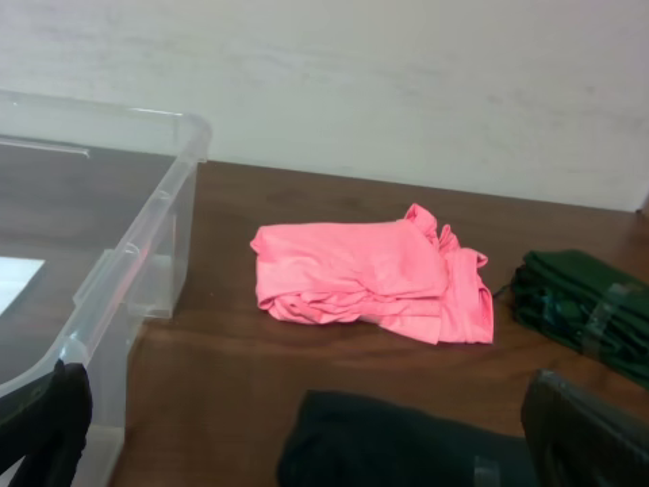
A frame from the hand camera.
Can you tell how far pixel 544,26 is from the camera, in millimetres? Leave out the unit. 537
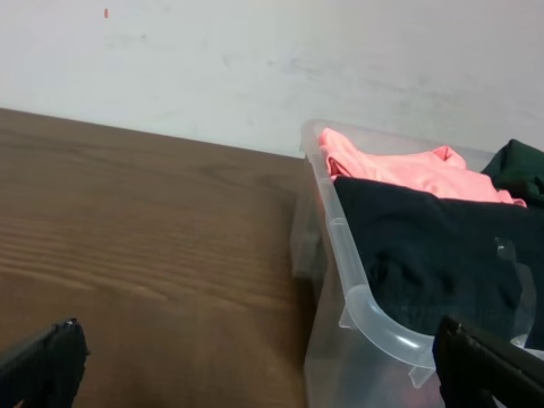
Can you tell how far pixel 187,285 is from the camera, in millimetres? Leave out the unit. 335
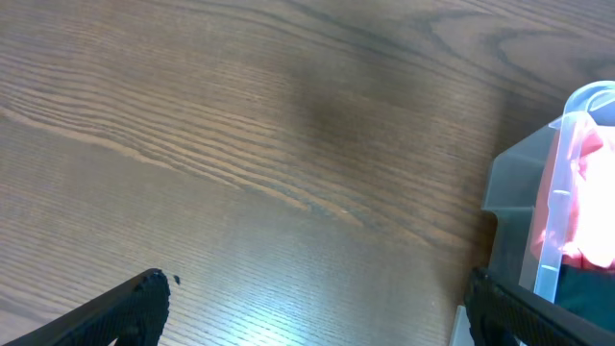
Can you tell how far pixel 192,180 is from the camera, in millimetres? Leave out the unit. 353
